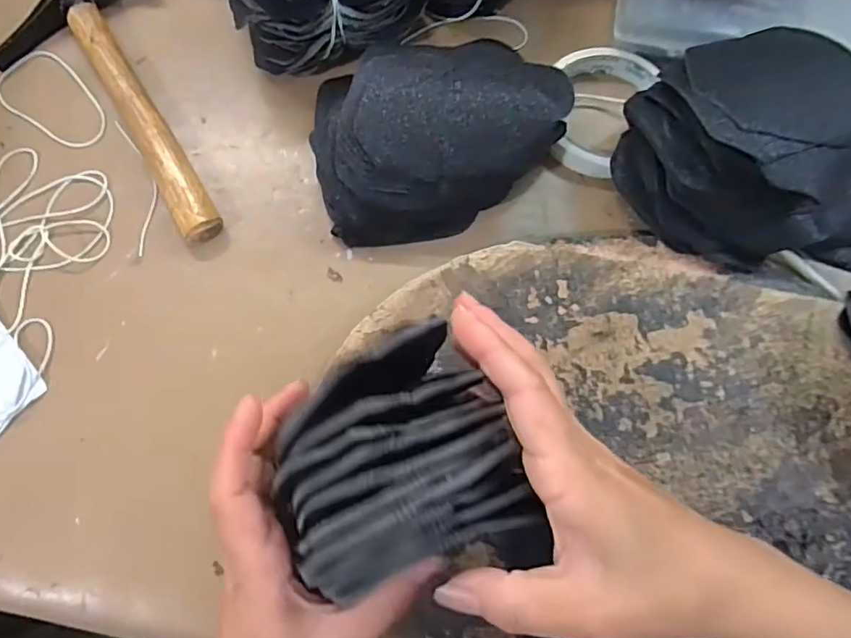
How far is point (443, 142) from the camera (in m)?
0.318
